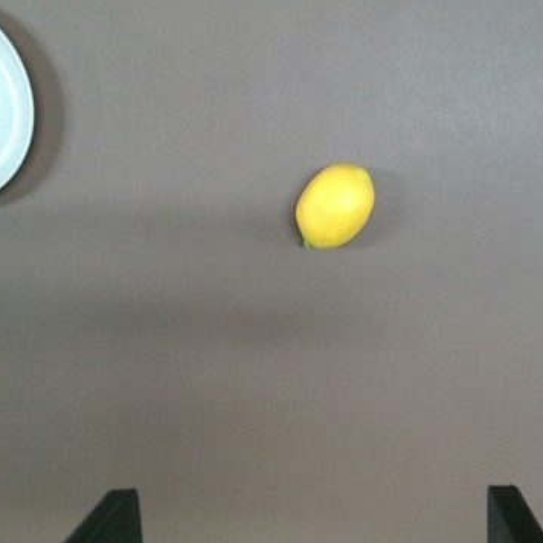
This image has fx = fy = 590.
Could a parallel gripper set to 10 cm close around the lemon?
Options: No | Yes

Yes

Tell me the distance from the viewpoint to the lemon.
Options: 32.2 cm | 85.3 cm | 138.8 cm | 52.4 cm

52.4 cm

